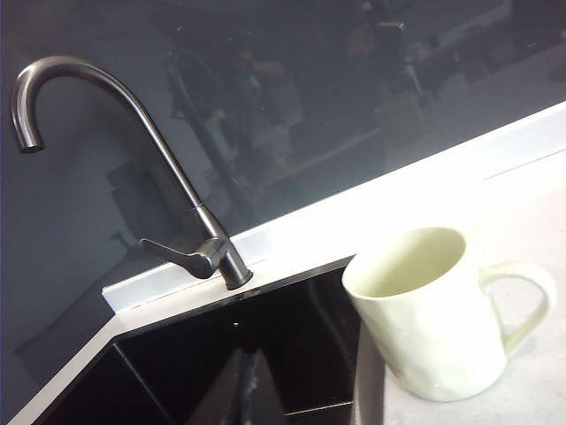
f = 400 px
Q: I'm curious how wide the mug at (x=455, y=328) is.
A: 109 mm
